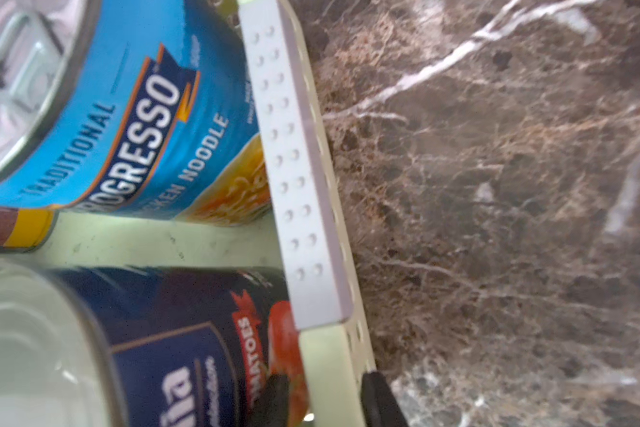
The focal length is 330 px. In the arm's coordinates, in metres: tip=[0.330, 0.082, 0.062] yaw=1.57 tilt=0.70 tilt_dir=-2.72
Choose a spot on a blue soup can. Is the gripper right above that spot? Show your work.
Blue soup can: pixel (61, 83)
Where the gripper would land: (364, 349)
Error right in the image ≈ -0.036 m
Error up in the image ≈ 0.067 m
Image right, in the arm's axes = (cos(yaw), sin(yaw)) = (cos(1.57), sin(1.57)) = (0.001, 1.000)
Image up, in the arm's axes = (-sin(yaw), cos(yaw)) = (-1.000, 0.001)
Move = error right * image right + error up * image up = -0.036 * (0.001, 1.000) + 0.067 * (-1.000, 0.001) = (-0.067, -0.036) m
Target = tip + move = (0.330, 0.082) + (-0.067, -0.036) = (0.263, 0.046) m
Length of the move = sqrt((-0.067)^2 + (-0.036)^2) = 0.076 m
Lined up (within 0.02 m)? 0.076 >= 0.02, so no
